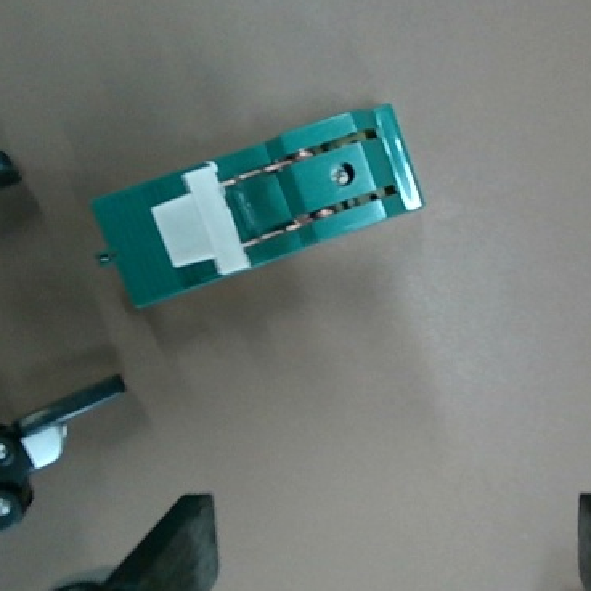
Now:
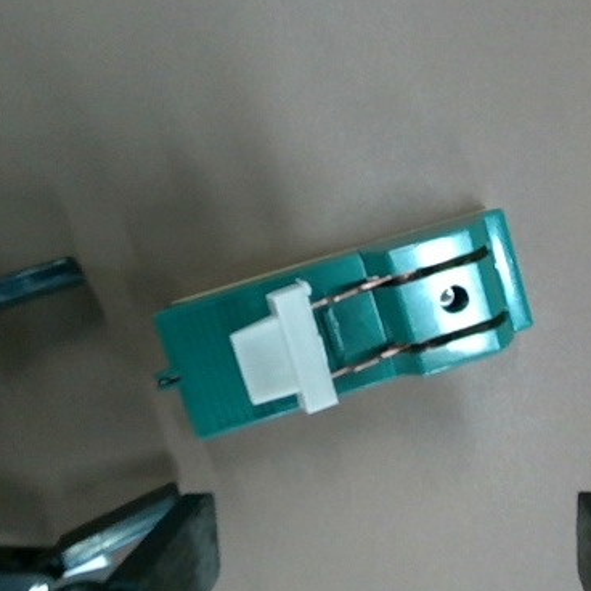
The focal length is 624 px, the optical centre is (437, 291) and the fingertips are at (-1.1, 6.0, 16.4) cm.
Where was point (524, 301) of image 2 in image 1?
[415, 184]
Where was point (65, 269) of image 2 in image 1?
out of view
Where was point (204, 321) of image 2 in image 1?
[133, 204]
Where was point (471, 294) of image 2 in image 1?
[357, 170]
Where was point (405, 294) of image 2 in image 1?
[298, 170]
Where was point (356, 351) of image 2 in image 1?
[265, 227]
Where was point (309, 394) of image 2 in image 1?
[222, 258]
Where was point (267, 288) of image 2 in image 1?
[184, 171]
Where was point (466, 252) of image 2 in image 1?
[349, 133]
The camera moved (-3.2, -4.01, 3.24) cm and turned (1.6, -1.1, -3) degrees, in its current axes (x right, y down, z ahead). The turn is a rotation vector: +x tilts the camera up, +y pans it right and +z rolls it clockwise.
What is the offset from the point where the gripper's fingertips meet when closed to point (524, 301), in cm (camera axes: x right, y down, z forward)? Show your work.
In image 1: (415, 184)
Lens distortion: small
Corrected for the turn = (415, 184) rotated by (-1.6, 1.1, 3) degrees = (432, 201)
Disparity in y = 201 - 301 = -100 px
Pixels from centre = 201 - 291 = -90 px
Depth = (focal length × move down - pixels from centre × move ahead) / disparity = (624 × (-4.01) - (-90) × 3.24) / (-100) = (-2502.24 - (-291.6)) / (-100) = -2210.64 / (-100) = 22.1 cm
Right of the camera = (x - centre x) × depth / focal length = (524 - 437) × 22.1 / 624 = 3.1 cm
Down from the camera = (y - centre y) × depth / focal length = (301 - 291) × 22.1 / 624 = 0.4 cm
Offset = (right, down, depth) - fingertips = (3.1, 0.4, 22.1) - (-1.1, 6.0, 16.4) = (4.2, -5.6, 5.7) cm
Is that point where the fingertips would close? no
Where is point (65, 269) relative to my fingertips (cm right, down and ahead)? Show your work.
In image 1: out of view, so can't triangulate
Depth by eye ≈ 18.4 cm
Right of the camera = (x - centre x) × depth / focal length = (65 - 437) × 18.4 / 624 = -11.0 cm
Down from the camera = (y - centre y) × depth / focal length = (269 - 291) × 18.4 / 624 = -0.6 cm
Offset = (right, down, depth) - fingertips = (-11.0, -0.6, 18.4) - (-1.1, 6.0, 16.4) = (-9.9, -6.6, 2.0) cm
Is that point where the fingertips would close? no
